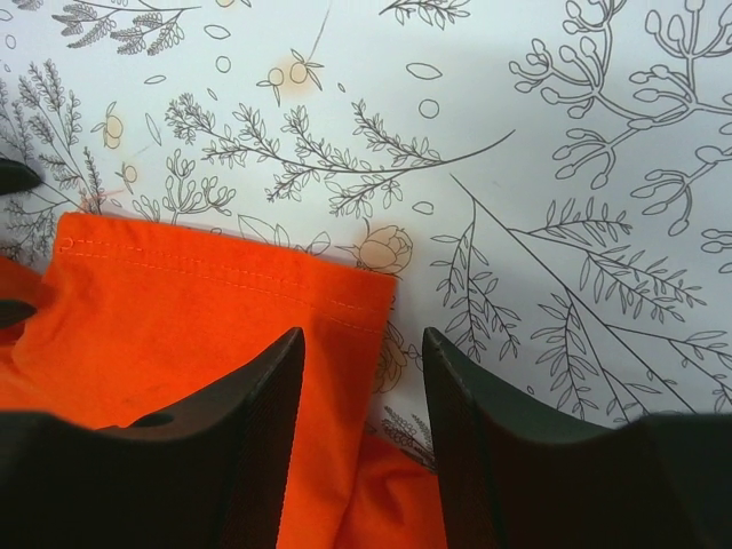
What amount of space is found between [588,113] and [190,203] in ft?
0.47

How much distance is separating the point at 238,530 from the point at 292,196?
113 mm

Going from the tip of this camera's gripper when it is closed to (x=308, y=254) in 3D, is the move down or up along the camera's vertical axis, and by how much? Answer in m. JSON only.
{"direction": "up", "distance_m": 0.028}

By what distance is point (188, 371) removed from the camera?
0.18 meters

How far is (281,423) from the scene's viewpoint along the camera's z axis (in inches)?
4.22

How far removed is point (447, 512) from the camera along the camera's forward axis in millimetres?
102

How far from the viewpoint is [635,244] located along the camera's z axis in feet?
0.41

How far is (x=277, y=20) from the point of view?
0.15 metres

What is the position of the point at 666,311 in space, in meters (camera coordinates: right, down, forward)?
(0.084, 0.009, 0.125)

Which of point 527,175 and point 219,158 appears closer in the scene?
point 527,175

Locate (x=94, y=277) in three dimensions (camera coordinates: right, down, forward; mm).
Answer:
(-116, -1, 190)

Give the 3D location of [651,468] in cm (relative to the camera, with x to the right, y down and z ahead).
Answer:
(2.2, 1.4, 3.4)

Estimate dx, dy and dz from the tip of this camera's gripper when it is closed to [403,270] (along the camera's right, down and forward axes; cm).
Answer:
(1.4, -2.2, 0.2)

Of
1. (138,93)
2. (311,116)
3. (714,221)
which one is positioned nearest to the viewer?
(714,221)

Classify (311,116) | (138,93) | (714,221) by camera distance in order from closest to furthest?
(714,221), (311,116), (138,93)

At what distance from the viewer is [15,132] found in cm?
20.9

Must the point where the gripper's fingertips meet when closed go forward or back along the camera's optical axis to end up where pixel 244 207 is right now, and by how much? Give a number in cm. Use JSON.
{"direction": "forward", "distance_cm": 2.1}

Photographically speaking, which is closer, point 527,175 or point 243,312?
point 527,175

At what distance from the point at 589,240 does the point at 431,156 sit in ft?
0.17

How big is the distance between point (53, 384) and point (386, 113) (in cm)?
19.0

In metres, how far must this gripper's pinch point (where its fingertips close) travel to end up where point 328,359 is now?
0.02

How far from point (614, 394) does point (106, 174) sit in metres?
0.21

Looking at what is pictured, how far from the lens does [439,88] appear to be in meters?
0.14

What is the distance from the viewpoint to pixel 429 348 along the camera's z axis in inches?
5.15

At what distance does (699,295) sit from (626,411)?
40mm

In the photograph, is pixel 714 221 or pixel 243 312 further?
pixel 243 312

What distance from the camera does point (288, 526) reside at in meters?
0.16
